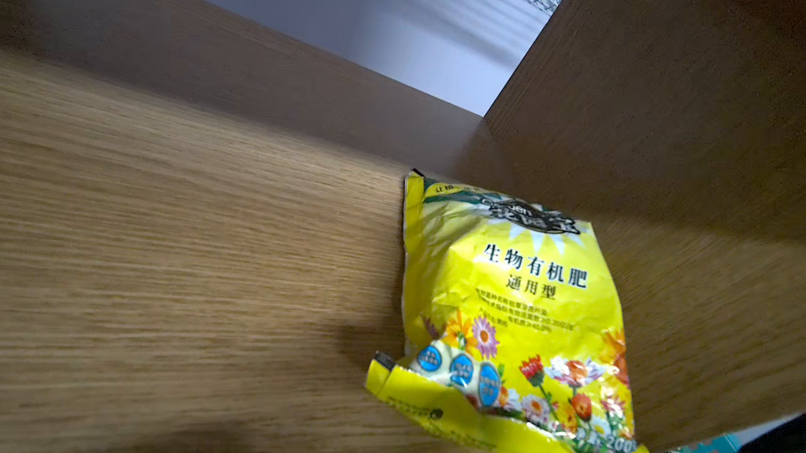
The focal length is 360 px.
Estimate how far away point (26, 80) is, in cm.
12.3
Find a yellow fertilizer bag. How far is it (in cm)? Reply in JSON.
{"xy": [511, 378], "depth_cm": 11.8}
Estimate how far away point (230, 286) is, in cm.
11.8
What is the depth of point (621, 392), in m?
0.13
